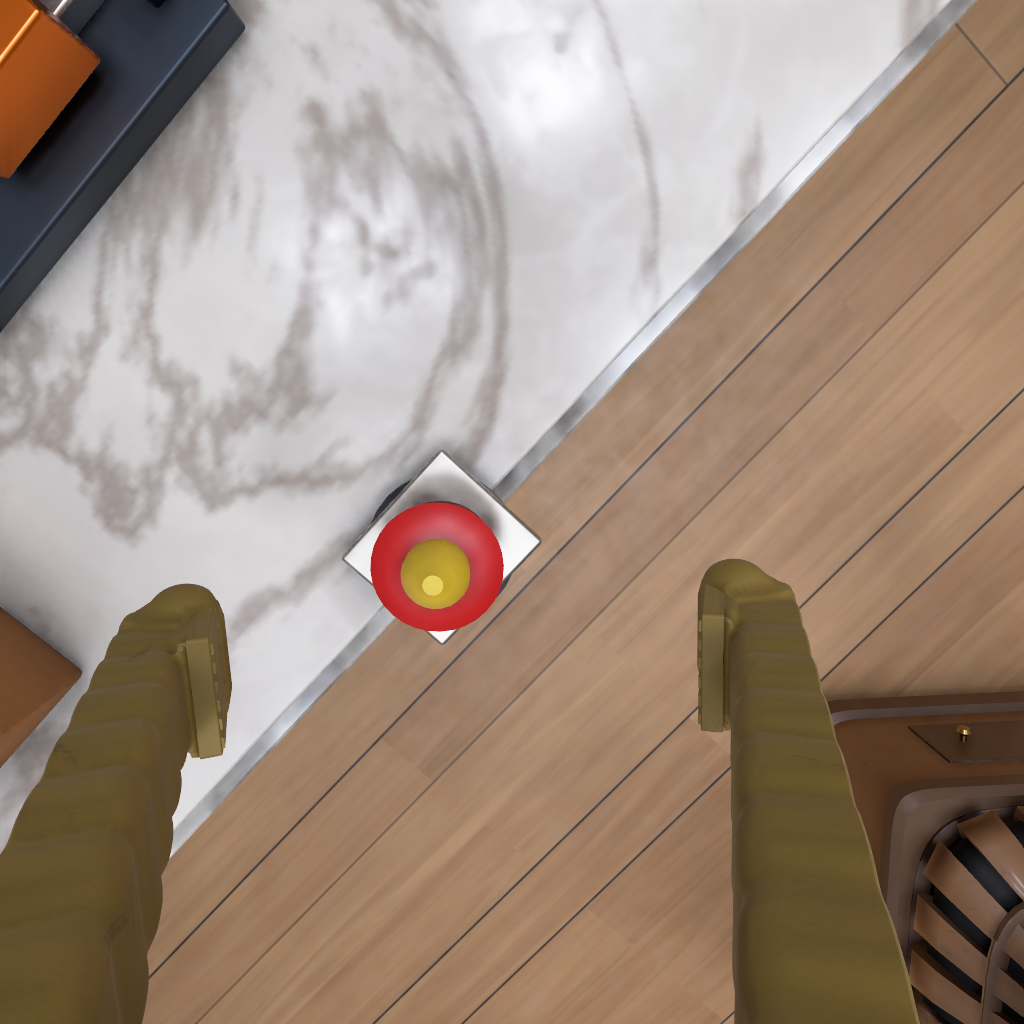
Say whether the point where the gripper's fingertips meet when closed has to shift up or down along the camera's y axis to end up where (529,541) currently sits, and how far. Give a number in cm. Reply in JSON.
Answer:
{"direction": "up", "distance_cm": 2.4}

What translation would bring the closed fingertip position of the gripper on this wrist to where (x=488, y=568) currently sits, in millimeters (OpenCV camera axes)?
(5, -14, 78)

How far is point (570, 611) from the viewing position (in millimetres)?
1318

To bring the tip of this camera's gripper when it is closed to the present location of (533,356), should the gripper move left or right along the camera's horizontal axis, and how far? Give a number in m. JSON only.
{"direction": "right", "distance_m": 0.024}

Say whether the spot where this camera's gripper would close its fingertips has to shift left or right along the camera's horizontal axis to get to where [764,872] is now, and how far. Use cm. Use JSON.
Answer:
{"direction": "right", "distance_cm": 4.7}

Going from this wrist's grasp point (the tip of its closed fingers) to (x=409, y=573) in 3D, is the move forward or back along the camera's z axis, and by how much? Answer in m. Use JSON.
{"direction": "forward", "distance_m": 0.064}

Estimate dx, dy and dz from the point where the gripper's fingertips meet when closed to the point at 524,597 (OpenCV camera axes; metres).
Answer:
(0.037, 0.113, 1.080)

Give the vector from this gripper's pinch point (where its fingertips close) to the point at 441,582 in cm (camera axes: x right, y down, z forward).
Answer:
(-1.3, -1.0, 5.6)

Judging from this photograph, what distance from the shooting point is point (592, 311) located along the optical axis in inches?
13.37

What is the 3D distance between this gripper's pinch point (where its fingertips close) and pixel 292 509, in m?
0.156

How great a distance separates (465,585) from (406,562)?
0.025 meters

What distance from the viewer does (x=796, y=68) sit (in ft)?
1.062

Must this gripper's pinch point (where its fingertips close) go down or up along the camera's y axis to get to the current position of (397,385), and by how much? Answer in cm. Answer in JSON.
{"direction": "up", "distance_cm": 9.6}

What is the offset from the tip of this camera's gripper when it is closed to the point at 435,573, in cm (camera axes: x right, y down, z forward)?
(-1.5, -1.4, 5.7)

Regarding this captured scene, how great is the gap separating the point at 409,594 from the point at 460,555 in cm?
2.6

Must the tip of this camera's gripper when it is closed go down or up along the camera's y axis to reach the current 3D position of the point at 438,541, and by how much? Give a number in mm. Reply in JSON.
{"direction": "up", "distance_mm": 26}

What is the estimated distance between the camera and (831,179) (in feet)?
3.933

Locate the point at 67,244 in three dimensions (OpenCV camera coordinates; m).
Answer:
(-0.193, -0.116, 0.323)

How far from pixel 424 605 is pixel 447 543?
2.7 cm

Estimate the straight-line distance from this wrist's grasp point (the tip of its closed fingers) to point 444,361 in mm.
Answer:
155
